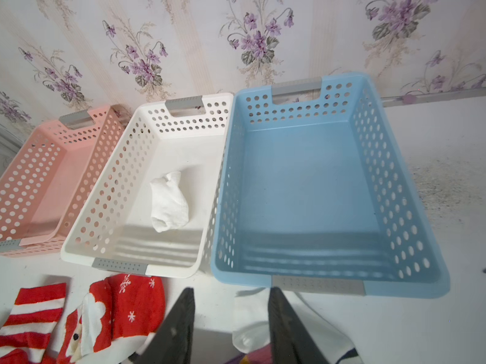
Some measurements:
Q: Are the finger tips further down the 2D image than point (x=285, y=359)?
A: No
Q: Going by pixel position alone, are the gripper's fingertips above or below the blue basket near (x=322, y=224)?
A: Below
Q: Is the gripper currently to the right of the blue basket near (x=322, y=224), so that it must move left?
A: No
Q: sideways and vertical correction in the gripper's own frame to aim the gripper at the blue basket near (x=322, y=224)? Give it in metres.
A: Right 0.133 metres, then down 0.093 metres
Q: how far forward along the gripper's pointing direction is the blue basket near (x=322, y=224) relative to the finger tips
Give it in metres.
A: 0.175 metres
